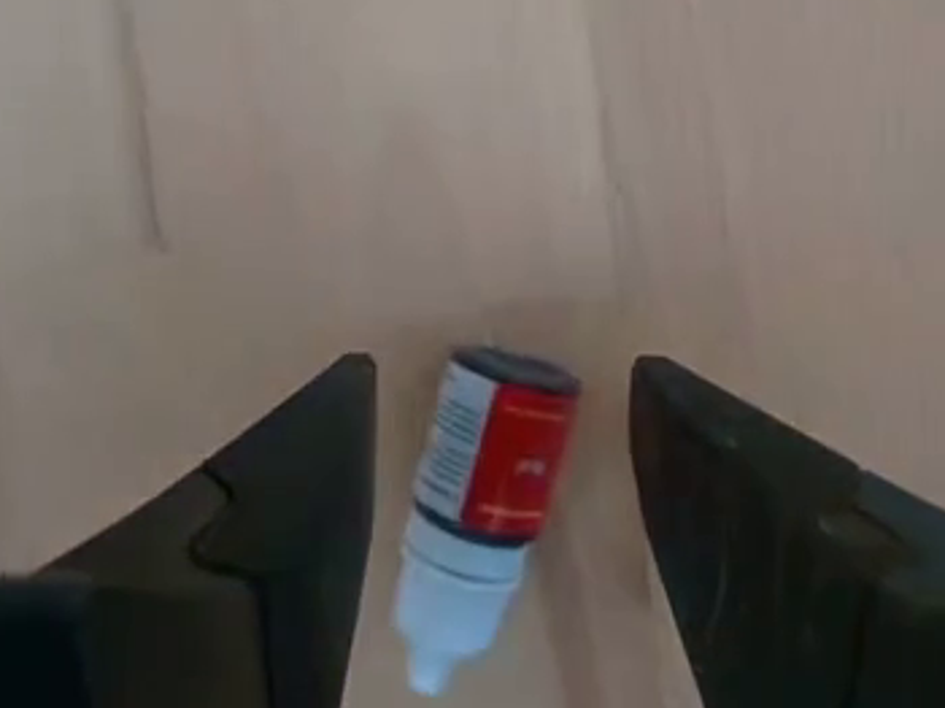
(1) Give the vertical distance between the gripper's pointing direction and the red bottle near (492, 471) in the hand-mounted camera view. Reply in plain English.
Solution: 1.1 cm down in the wrist view.
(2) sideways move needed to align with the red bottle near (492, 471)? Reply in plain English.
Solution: Best guess: 0.3 cm to the left.
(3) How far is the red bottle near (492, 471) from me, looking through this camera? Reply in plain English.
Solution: Maybe 11.2 cm.
